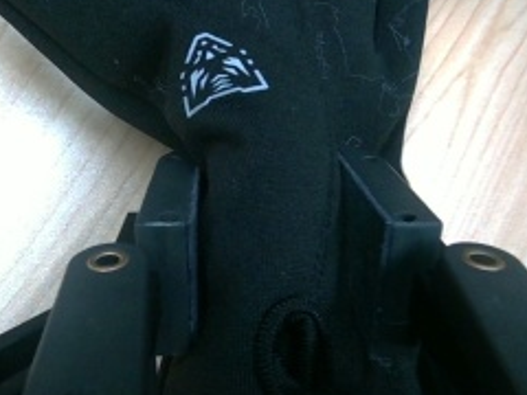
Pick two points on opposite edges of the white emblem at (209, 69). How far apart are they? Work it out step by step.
Physical size: about 1.4 cm
Opposite edges: (178, 81), (248, 56)
Size in the image = sqrt((248 - 178)^2 + (81 - 56)^2) = 74 px
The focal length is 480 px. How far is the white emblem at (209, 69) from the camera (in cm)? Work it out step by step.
Distance = focal length * physical size / size in the image = 480 * 1.4 / 74 = 9.1 cm
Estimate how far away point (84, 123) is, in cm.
11.9
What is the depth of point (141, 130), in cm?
11.8
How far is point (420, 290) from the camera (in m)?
0.08
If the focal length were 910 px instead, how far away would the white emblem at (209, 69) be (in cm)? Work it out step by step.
Distance = focal length * physical size / size in the image = 910 * 1.4 / 74 = 17.2 cm
